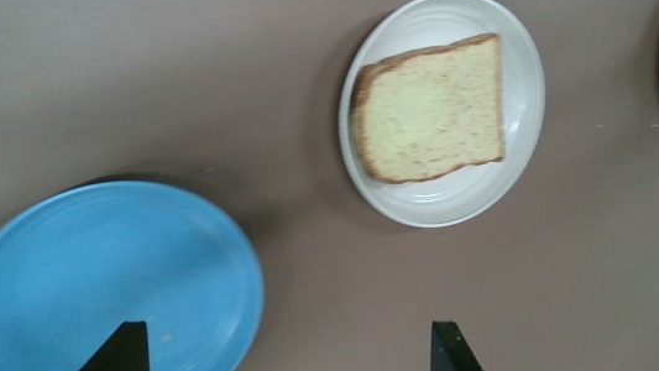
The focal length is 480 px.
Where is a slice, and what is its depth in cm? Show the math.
Location: (425, 108)
Endpoints: (418, 49), (447, 173)
Size in the image = √((447 − 418)² + (173 − 49)²) = 127 px
Real size ≈ 11.1 cm
Distance from the camera = focal length × real size ÷ size in the image = 480 × 11.1 ÷ 127 = 42.0 cm
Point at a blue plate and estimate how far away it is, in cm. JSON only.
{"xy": [104, 255], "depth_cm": 34.3}
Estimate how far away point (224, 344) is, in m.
0.385
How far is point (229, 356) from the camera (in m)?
0.385
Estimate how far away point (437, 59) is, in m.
0.388
